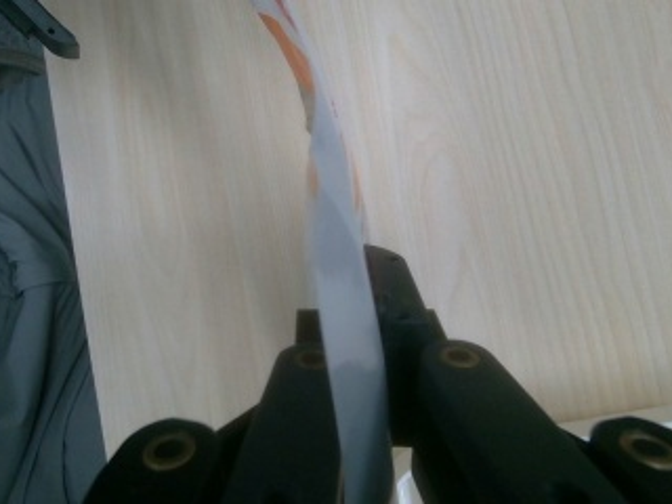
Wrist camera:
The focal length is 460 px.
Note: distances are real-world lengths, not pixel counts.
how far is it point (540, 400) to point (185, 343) Approximately 239 mm.
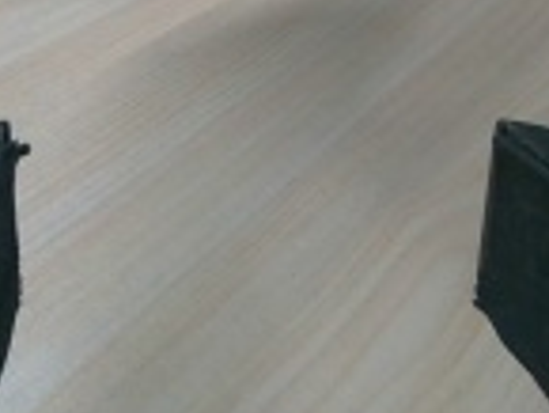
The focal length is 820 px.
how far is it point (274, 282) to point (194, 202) Approximately 30 mm.
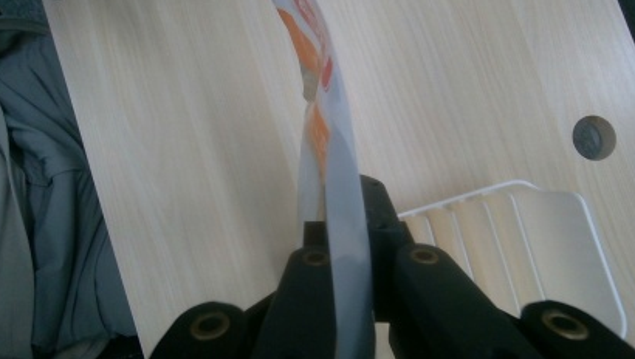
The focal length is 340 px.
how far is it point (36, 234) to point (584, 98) Approximately 616 mm.
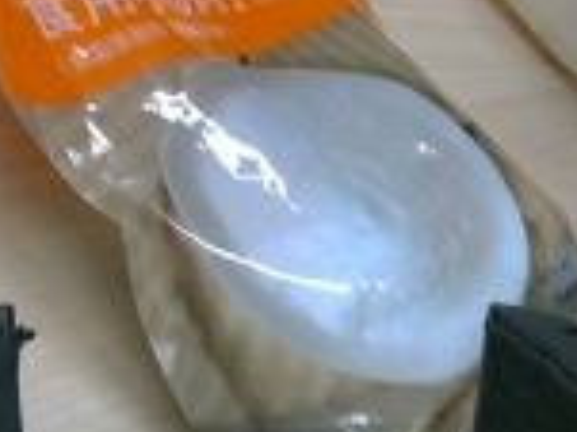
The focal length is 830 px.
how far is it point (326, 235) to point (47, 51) Approximately 69 mm.
